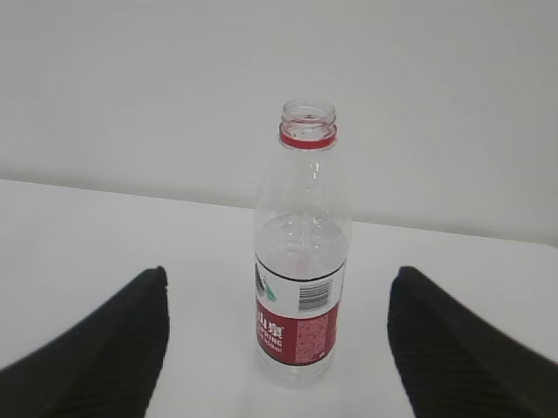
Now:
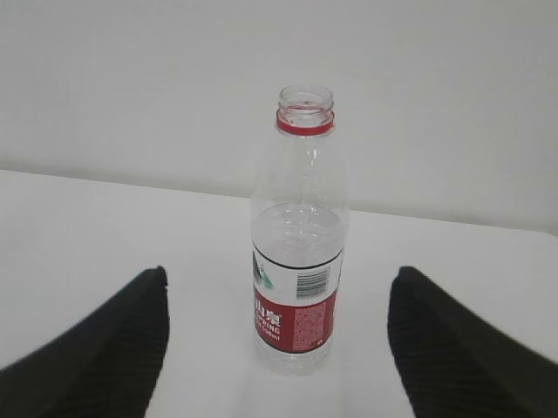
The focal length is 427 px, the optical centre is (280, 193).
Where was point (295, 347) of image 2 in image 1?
[297, 360]
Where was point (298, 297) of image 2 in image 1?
[300, 309]
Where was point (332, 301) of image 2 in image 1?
[334, 314]
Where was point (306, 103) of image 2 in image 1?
[309, 117]
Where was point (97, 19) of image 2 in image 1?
[103, 33]
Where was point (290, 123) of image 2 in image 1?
[293, 136]
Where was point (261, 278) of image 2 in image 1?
[263, 289]
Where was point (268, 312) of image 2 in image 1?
[271, 324]
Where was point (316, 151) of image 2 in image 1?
[318, 164]
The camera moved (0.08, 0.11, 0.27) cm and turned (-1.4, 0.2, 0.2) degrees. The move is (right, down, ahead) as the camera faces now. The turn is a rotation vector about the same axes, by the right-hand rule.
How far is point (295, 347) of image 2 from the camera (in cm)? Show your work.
Match in image 1: (297, 360)
Lens distortion: small
With the camera's turn undone = (297, 360) rotated by (1.4, -0.2, -0.2) degrees = (296, 348)
Shift in x = 296 − 295 = 1 px, too small to triangulate
Depth by eye ≈ 31.2 cm
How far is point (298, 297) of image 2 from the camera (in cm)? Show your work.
Match in image 1: (300, 309)
Lens distortion: small
With the camera's turn undone = (300, 309) rotated by (1.4, -0.2, -0.2) degrees = (299, 298)
Shift in x = 299 − 298 = 1 px, too small to triangulate
Depth by eye ≈ 27.8 cm
